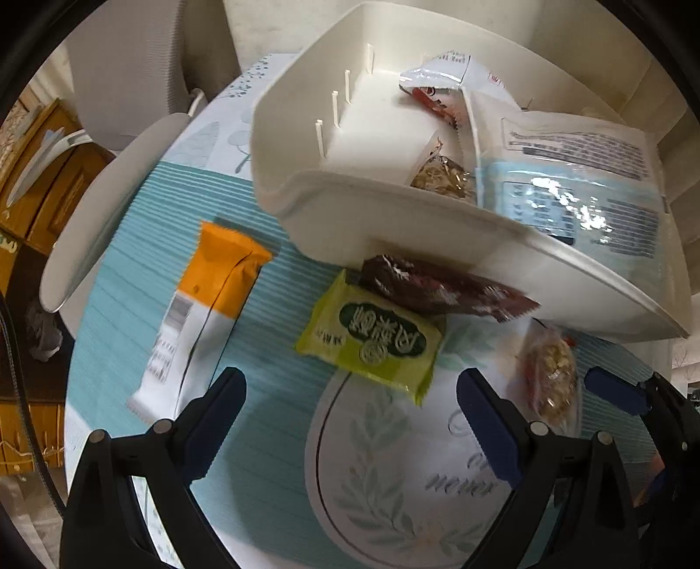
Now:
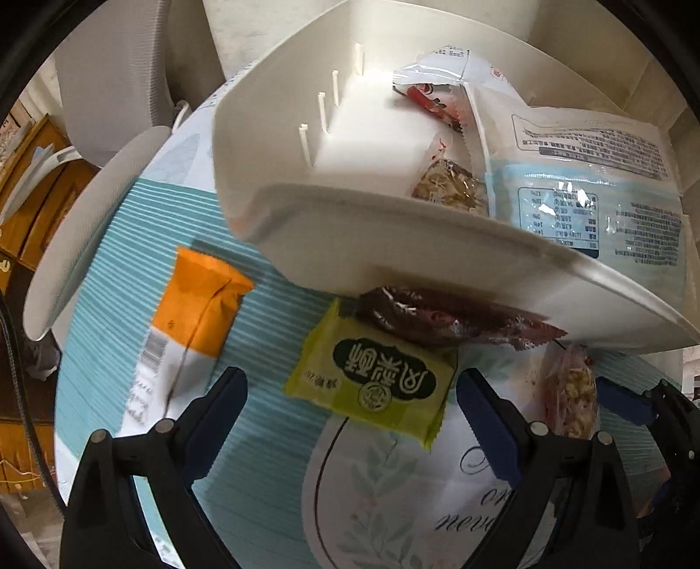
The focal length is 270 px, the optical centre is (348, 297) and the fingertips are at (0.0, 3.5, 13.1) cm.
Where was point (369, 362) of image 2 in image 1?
[370, 322]
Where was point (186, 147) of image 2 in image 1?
[206, 134]
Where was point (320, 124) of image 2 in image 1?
[333, 120]
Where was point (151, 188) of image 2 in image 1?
[173, 171]
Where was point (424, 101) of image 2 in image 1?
[427, 101]
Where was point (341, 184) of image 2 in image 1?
[352, 172]
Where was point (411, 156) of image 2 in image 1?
[412, 151]
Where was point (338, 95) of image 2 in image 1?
[349, 93]
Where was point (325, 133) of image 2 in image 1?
[337, 127]
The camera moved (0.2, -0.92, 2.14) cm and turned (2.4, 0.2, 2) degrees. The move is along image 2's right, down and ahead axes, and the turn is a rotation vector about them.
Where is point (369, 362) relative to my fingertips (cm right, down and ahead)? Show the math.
In image 1: (370, 322)
Lens distortion: small
Without the rotation = (370, 322) rotated by (-2.4, -0.2, -2) degrees = (370, 333)
Shift in y = 333 − 362 = -29 px
Pixels from centre = 333 − 297 = 36 px
Depth = (focal length × move down − pixels from centre × move ahead) ÷ shift = (270 × (-0.92) − 36 × 2.14) ÷ (-29) = (-248.4 − 77.04) ÷ (-29) = -325.44 ÷ (-29) = 11.2 cm
Right of the camera = (x − centre x) × depth ÷ focal length = (369 − 348) × 11.2 ÷ 270 = 0.9 cm
Down from the camera = (y − centre y) × depth ÷ focal length = (362 − 297) × 11.2 ÷ 270 = 2.7 cm
Offset = (right, down, depth) − fingertips = (0.9, 2.7, 11.2) − (0.0, 3.5, 13.1) = (0.9, -0.8, -1.9) cm
Between the fingers? maybe
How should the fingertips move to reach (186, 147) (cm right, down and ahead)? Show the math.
In image 1: (206, 134)
Lens distortion: too large to triangulate
Depth by eye ≈ 16.9 cm
Right of the camera ≈ -13.6 cm
Down from the camera ≈ -12.5 cm
Offset = (right, down, depth) − fingertips = (-13.6, -12.5, 16.9) − (0.0, 3.5, 13.1) = (-13.6, -16.0, 3.8) cm
Between the fingers? no
